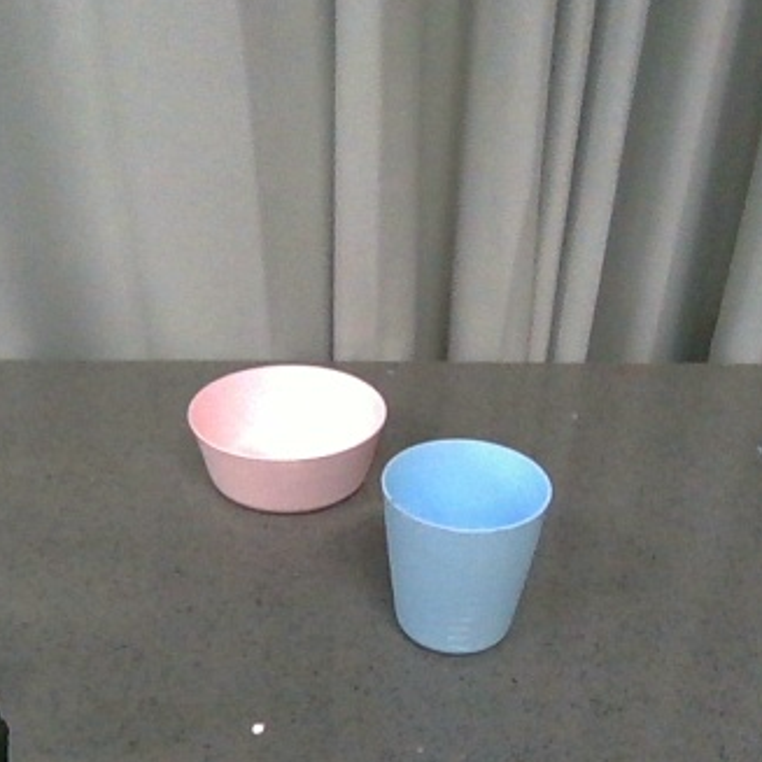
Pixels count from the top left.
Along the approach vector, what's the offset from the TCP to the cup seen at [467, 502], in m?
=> 0.328
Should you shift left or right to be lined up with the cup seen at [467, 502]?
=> right
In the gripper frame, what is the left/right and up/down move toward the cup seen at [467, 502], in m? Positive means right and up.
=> 0.069, -0.156
